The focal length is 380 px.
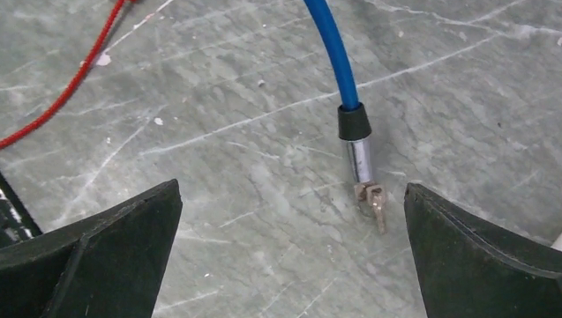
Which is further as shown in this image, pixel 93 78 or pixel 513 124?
pixel 93 78

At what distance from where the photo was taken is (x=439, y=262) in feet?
0.352

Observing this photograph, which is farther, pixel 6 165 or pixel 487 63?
pixel 6 165

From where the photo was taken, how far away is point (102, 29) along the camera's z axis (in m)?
0.346

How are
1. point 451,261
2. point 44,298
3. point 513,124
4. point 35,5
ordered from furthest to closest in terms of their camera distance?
point 35,5 → point 513,124 → point 451,261 → point 44,298

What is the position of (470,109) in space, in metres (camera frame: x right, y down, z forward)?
(0.163, -0.042, 0.316)

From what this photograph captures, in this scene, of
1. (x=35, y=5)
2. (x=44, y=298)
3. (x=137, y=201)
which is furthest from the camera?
(x=35, y=5)

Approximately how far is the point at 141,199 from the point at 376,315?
0.799ft

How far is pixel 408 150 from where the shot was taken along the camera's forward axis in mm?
317

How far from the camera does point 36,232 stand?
339 millimetres

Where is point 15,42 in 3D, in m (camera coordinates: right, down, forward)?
(-0.244, -0.108, 0.362)

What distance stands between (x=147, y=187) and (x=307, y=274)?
0.153m

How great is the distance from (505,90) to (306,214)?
20.2 cm

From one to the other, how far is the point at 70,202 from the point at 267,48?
8.48 inches

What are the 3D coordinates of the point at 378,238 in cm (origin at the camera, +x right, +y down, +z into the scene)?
(8.0, 6.5, 31.1)

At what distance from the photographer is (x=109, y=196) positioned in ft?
1.102

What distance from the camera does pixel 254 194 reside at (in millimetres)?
325

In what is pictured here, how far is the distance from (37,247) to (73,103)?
30.0 cm

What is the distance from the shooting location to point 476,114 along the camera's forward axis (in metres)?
0.315

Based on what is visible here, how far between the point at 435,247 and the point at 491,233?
23mm

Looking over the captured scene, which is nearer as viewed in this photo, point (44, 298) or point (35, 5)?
point (44, 298)

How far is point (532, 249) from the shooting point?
0.080m

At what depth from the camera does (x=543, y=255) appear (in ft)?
0.246
